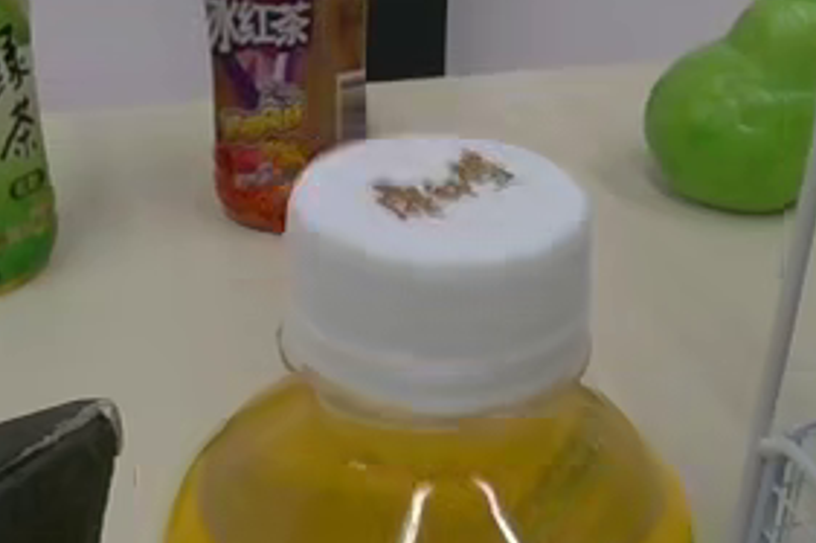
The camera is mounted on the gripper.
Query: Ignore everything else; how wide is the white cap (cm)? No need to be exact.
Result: 3 centimeters.
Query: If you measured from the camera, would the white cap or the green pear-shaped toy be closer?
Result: The white cap.
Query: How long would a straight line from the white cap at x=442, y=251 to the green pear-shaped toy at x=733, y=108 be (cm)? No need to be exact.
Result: 36 centimeters.
